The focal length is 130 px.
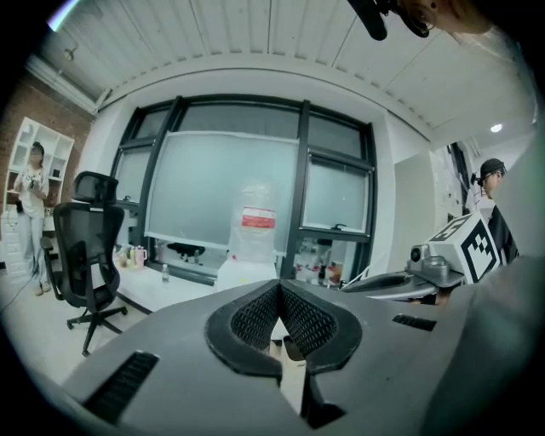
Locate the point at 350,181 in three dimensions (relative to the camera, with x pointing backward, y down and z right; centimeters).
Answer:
(-125.4, -37.5, 82.1)

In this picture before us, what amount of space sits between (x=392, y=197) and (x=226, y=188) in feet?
5.32

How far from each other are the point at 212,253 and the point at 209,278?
26.2 cm

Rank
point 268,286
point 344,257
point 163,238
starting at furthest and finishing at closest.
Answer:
point 344,257 → point 163,238 → point 268,286

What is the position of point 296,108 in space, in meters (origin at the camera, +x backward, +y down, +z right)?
(-1.272, -1.302, 0.266)

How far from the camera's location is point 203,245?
118.7cm

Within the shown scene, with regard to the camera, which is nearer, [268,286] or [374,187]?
[268,286]

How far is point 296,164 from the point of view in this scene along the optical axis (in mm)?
1168

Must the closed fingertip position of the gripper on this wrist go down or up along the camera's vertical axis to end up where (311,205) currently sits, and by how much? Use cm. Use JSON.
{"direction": "up", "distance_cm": 15.8}

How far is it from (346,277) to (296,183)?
4.339 feet

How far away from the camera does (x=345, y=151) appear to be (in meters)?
1.34

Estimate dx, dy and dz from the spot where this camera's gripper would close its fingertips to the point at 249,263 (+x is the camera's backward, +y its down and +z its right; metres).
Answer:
(-0.542, 0.197, -0.139)

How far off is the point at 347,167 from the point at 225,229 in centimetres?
143.3

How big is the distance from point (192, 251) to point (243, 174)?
3.297ft

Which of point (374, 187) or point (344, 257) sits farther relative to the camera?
point (344, 257)

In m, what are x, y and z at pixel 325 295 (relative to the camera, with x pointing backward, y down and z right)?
(-0.076, 0.054, 0.035)

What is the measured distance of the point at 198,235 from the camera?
3.906 ft

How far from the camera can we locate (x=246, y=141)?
3.996ft

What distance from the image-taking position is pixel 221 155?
120.4cm

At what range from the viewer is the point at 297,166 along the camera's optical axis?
1165mm

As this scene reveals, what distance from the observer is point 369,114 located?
3.577ft

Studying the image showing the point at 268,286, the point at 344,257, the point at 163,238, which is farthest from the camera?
the point at 344,257

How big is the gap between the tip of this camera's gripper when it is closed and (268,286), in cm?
2.0

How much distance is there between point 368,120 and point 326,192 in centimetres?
116.7

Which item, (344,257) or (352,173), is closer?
(352,173)

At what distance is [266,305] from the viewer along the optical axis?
0.08 meters

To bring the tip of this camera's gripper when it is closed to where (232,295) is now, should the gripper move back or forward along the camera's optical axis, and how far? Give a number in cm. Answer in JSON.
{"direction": "back", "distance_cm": 3.3}
